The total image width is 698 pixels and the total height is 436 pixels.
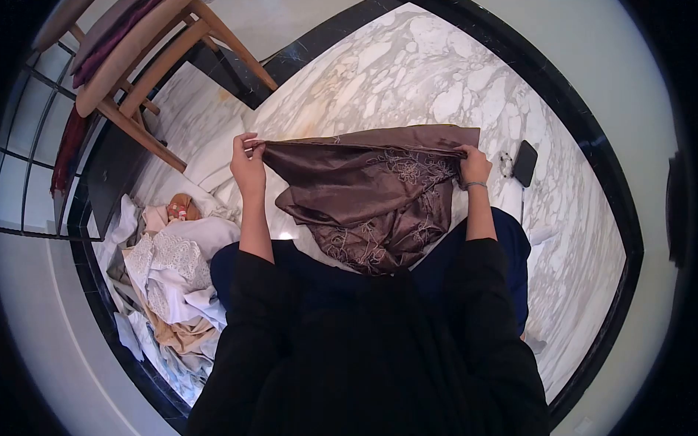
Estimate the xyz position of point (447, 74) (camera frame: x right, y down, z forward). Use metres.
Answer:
(0.350, -0.493, 0.619)

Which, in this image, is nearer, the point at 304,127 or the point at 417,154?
the point at 417,154

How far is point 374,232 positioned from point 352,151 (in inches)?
8.35

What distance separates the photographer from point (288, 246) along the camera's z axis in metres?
0.476

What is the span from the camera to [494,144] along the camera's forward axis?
0.598 m

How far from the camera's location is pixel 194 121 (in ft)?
2.071

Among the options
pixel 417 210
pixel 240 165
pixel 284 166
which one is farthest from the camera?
pixel 417 210

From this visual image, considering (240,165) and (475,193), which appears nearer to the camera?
(240,165)

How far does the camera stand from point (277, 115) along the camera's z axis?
621mm

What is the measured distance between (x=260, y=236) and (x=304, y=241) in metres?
0.209

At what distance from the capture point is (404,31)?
63.5cm

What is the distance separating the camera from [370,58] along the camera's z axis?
63.1cm

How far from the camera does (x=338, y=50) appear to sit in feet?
2.075

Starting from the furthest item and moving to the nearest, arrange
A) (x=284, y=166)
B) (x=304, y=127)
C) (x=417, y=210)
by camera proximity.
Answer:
(x=304, y=127) > (x=417, y=210) > (x=284, y=166)

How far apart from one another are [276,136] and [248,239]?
36.9 centimetres

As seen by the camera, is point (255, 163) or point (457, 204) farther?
point (457, 204)

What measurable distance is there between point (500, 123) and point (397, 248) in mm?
567

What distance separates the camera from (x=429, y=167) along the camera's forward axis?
572 mm

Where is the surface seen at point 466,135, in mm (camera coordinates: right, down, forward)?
(352, -243, 579)

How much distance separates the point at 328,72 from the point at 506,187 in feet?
2.224

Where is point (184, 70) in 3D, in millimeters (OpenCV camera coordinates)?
(-733, -663, 655)

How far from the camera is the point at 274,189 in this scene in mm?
600

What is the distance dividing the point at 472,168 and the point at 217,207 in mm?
674
